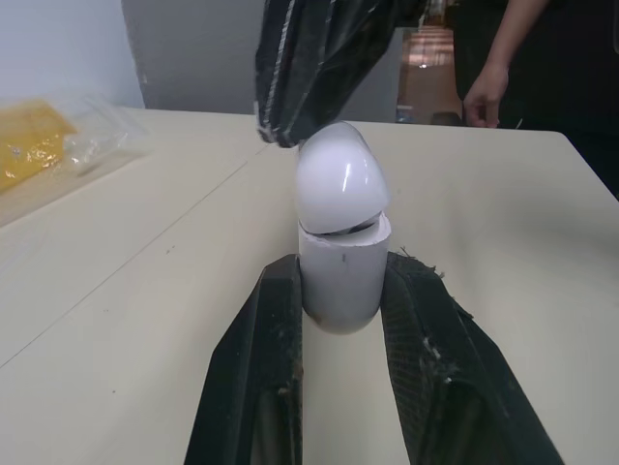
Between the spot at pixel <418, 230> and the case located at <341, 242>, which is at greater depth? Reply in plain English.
Farther: the spot at pixel <418, 230>
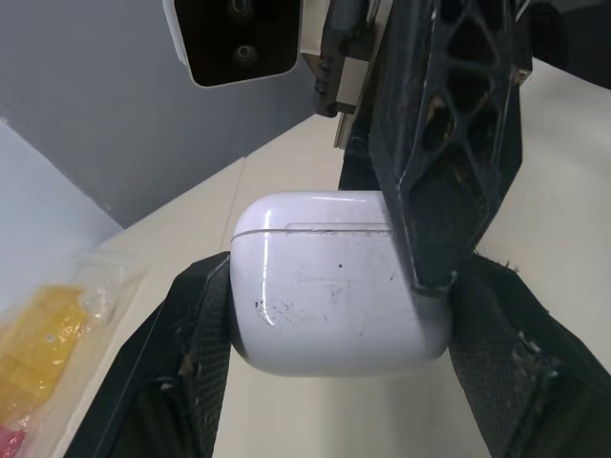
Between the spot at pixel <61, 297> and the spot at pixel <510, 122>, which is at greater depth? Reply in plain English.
Farther: the spot at pixel <61, 297>
